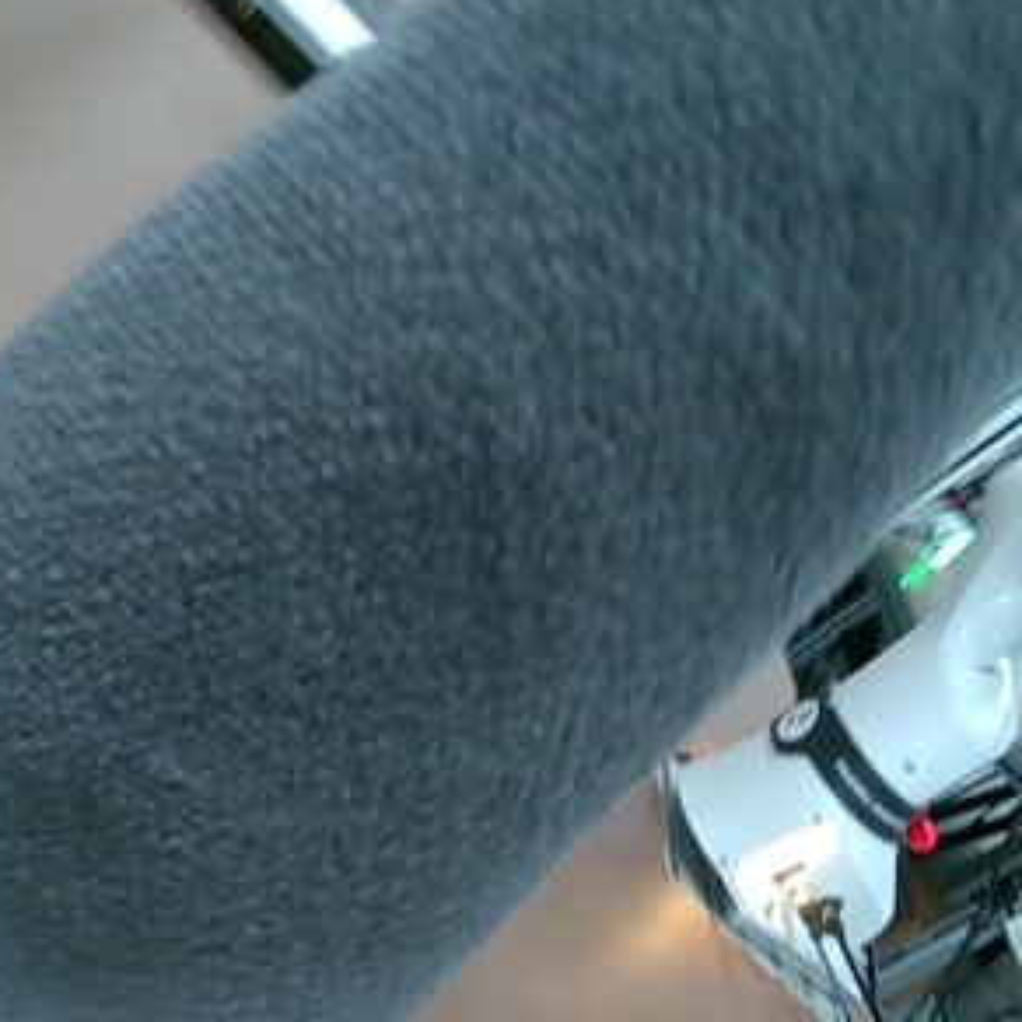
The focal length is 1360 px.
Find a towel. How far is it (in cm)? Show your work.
Position in the image: (421, 547)
Edges: (274, 125), (789, 624)
Apparent span = √((789 − 274)² + (624 − 125)²) = 717 px
Real span ≈ 8.4 cm
Distance = focal length × real span / apparent span = 1360 × 8.4 / 717 = 15.9 cm
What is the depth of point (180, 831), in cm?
16.2
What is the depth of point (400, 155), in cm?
15.0
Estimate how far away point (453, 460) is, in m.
0.149
